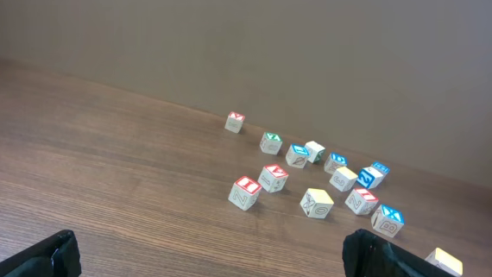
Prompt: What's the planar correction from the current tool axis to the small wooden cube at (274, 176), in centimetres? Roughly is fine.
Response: right: 9 / down: 15

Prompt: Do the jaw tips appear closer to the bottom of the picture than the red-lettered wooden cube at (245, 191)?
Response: Yes.

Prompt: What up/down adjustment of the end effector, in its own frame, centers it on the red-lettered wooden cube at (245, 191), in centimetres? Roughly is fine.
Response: down: 14

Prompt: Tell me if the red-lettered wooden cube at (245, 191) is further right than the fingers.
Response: Yes.

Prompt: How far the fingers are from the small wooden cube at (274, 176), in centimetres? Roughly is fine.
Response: 33

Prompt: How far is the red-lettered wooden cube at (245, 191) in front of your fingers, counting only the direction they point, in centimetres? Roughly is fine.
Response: 23

